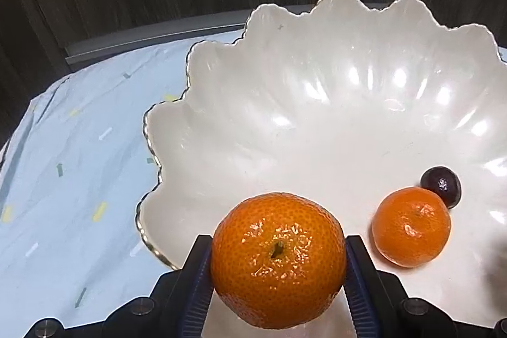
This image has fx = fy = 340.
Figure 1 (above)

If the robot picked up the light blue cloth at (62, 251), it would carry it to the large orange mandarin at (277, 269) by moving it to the right in the frame.
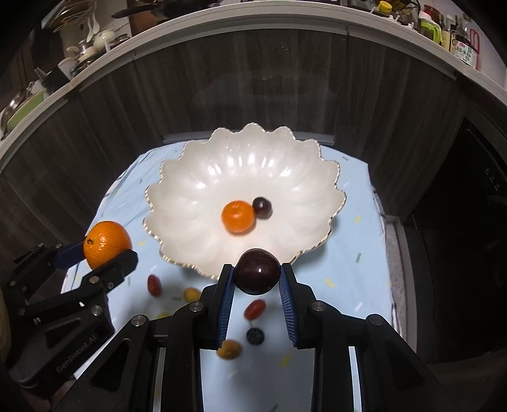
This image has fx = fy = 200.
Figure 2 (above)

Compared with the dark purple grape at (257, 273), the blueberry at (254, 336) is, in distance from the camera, farther.
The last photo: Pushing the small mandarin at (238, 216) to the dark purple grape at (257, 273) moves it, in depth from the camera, closer
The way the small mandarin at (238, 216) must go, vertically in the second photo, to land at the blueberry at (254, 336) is down.
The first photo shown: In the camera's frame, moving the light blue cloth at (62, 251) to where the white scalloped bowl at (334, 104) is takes 20.1 cm right, 11.0 cm up and 6.2 cm forward.
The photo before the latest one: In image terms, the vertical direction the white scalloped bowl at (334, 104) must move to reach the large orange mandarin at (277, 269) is down.
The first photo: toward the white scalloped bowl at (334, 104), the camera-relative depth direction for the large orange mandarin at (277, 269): farther
